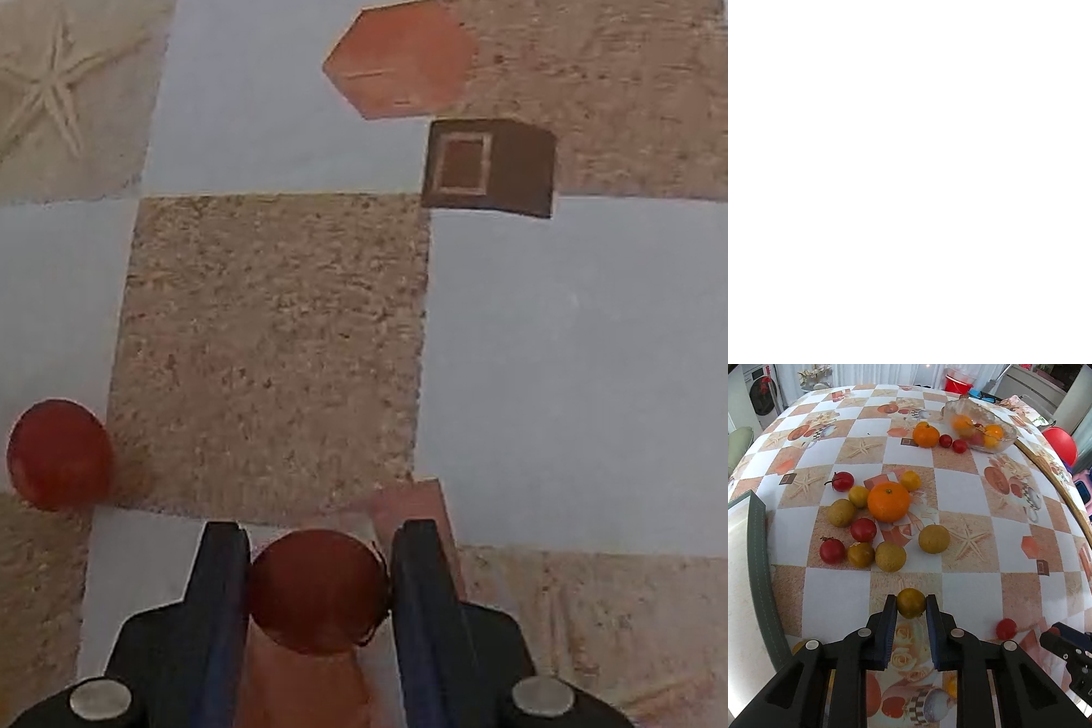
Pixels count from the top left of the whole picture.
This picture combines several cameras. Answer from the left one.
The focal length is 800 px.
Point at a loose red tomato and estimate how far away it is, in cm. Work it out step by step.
Pixel: (59, 454)
Opposite edges: (61, 399), (61, 513)
Span in the image = 513 - 399 = 114 px
Real span ≈ 2.2 cm
Depth = focal length * real span / span in the image = 800 * 2.2 / 114 = 15.4 cm
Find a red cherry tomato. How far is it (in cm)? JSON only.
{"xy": [318, 589], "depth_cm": 11.5}
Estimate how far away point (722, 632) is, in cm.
11.9
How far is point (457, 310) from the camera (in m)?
0.145
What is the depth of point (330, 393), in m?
0.148
